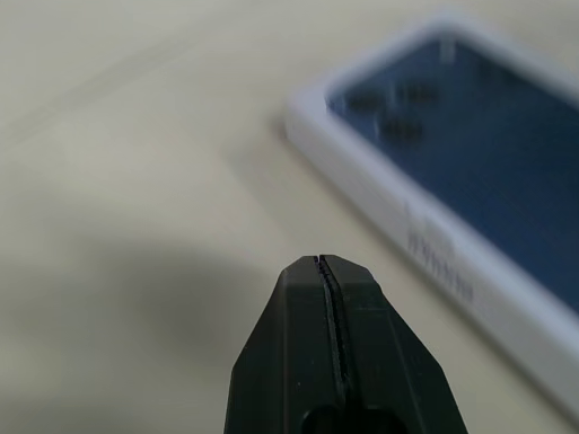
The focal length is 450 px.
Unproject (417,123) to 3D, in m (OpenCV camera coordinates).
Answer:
(0.041, -0.030, 0.145)

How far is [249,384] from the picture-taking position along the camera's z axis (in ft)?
0.200

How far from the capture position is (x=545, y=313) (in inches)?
4.32

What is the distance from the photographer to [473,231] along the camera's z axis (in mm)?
122

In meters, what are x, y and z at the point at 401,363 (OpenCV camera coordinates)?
(0.016, 0.020, 0.062)

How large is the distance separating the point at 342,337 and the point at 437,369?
0.014m

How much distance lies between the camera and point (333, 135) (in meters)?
0.143

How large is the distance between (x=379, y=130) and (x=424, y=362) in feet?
0.312

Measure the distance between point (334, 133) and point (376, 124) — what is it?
14 millimetres

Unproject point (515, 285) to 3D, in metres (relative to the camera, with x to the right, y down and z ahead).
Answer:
(0.058, 0.018, 0.114)

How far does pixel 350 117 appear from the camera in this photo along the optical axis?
0.147 meters

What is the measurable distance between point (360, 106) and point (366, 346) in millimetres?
103

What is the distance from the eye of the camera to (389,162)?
0.137m

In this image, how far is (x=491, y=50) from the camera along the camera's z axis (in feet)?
0.525

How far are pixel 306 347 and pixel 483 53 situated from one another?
140mm

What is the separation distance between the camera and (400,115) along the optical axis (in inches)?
5.78

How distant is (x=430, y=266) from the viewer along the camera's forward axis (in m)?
0.131
